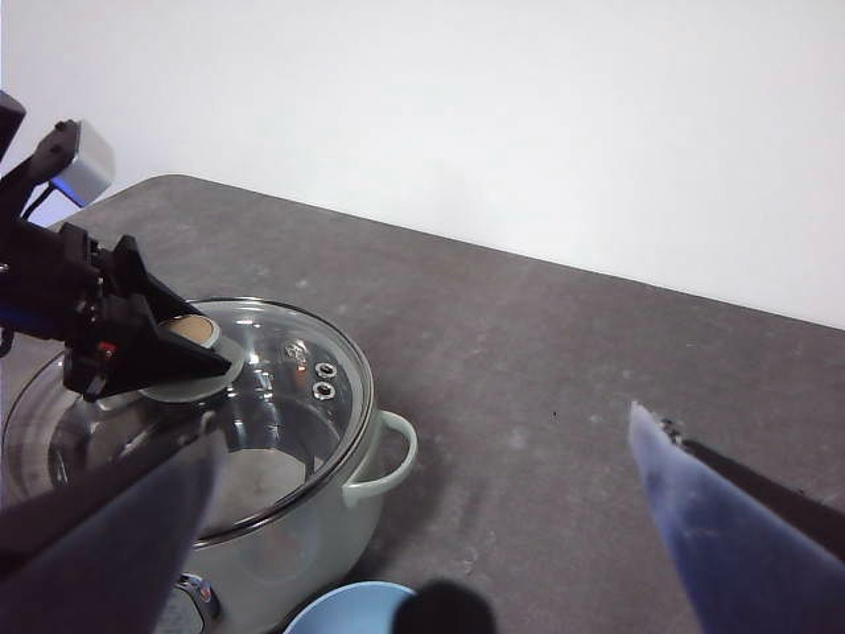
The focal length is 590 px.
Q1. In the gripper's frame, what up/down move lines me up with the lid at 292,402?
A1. down 179mm

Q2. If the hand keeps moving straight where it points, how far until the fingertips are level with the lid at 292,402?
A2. 328mm

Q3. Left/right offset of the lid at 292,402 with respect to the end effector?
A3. left 118mm

